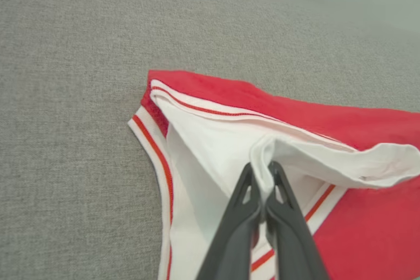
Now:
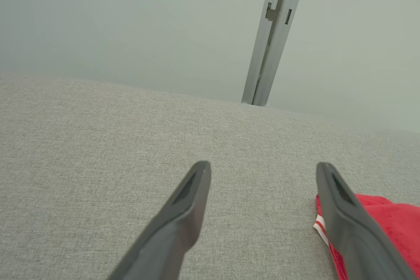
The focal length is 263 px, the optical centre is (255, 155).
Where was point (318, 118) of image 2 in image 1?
[312, 5]
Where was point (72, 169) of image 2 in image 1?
[28, 60]
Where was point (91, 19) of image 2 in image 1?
out of view
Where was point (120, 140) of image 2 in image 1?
[82, 22]
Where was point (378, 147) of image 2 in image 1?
[374, 45]
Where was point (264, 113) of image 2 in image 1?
out of view
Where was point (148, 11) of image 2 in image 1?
out of view
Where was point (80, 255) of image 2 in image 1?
[69, 167]
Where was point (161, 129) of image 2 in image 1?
[132, 8]
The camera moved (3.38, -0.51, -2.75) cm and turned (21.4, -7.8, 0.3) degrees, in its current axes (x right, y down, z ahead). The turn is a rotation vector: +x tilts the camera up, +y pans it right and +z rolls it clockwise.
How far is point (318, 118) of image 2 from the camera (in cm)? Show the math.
Same point in image 1: (312, 5)
Lens distortion: small
Corrected for the turn = (312, 5) rotated by (-21.4, 7.8, -0.3) degrees = (341, 113)
Shift in x = 341 - 318 = 23 px
Pixels from centre = 341 - 255 = 86 px
Depth = (focal length * move right - pixels from centre * move ahead) / shift = (263 * 3.38 - 86 * (-2.75)) / 23 = (888.94 - (-236.5)) / 23 = 1125.44 / 23 = 48.9 cm
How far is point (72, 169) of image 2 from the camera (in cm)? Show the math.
Same point in image 1: (28, 60)
Lens distortion: too large to triangulate
Depth ≈ 23.0 cm
